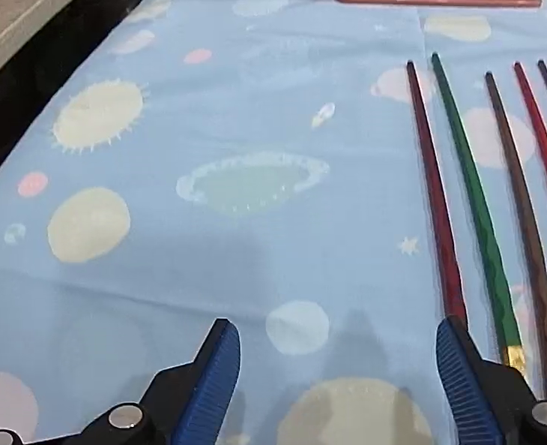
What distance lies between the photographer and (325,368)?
0.165m

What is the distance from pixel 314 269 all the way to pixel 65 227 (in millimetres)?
130

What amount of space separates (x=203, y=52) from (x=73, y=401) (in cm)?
23.7

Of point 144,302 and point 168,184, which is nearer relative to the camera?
point 144,302

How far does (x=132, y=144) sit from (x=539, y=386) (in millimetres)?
236

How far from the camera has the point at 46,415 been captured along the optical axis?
0.162 meters

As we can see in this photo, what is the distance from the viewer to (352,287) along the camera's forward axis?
0.184 m

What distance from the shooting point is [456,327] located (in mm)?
108

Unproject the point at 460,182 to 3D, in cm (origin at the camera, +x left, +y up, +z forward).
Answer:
(-9.0, 1.9, 20.9)

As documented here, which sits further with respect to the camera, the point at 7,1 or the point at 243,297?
the point at 7,1

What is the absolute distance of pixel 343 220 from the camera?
20.5 cm

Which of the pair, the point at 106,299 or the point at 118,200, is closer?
the point at 106,299

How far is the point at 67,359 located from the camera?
0.178 meters

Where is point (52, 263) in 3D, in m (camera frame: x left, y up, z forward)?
(0.109, -0.021, 0.209)

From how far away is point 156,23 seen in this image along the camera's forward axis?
1.129ft

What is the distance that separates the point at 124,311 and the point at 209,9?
26.3cm

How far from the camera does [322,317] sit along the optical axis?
17.8cm
